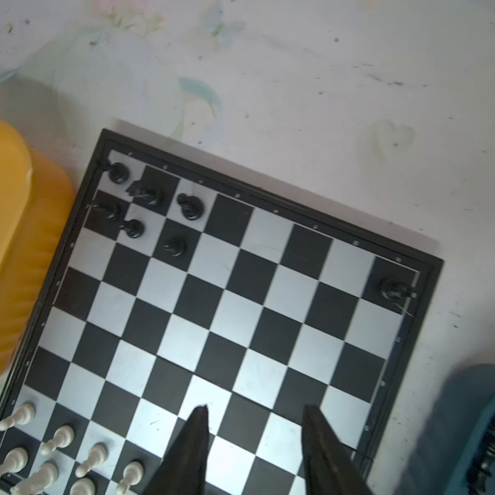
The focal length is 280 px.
The black pawn located at <192, 207> lies ahead of the gripper tips, along the gripper axis, by 168 millimeters.
To center on the black pawn located at <192, 207>, the arm must translate left.
The board located at <255, 325> lies ahead of the gripper tips, along the gripper axis, by 125 millimeters.
With respect to the gripper tips, the lateral displacement of the board located at <255, 325> is 3 millimeters right.
For the jaws to point directly at the black pawn located at <192, 207>, the camera frame direction is up.
